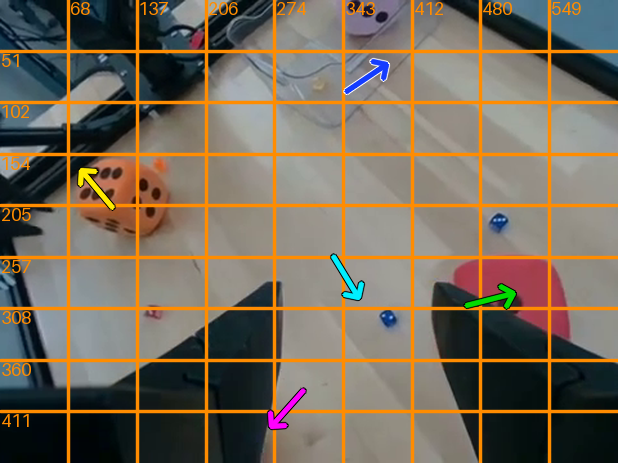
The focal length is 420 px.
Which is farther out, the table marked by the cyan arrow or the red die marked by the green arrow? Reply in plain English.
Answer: The table is further.
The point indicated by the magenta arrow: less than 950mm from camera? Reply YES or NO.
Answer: YES
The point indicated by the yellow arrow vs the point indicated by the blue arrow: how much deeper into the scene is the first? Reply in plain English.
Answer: Around 118mm deeper.
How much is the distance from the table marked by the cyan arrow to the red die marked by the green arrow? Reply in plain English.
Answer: It's about 165mm.
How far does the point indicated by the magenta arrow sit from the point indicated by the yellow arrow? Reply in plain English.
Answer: ~501mm
